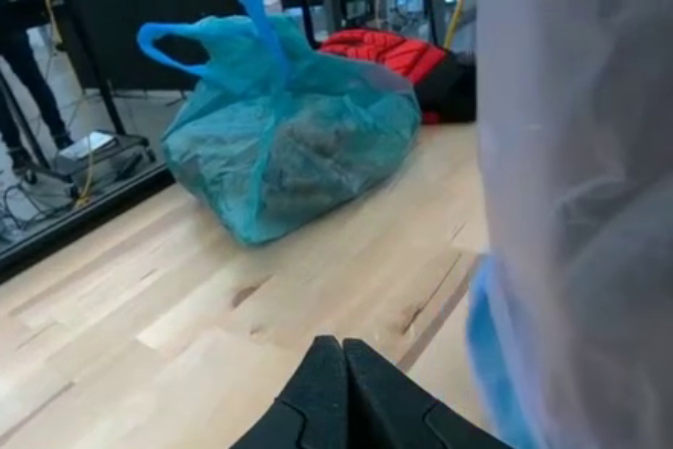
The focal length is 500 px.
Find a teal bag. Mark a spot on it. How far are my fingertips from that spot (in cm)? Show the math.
Where the fingertips would meet: pixel (347, 366), depth ≈ 11.0 cm
Teal bag: pixel (289, 136), depth ≈ 39.5 cm
Forward = object depth − fingertip depth = 39.5 − 11.0 = 28.5 cm
Right of the fingertips ≈ -2.0 cm
Down from the fingertips ≈ -13.4 cm
Distance = √(forward² + right² + down²) = √(28.5² + (-2.0)² + (-13.4)²) = 31.6 cm
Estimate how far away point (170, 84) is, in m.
3.593
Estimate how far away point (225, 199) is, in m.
0.396
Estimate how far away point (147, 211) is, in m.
0.506
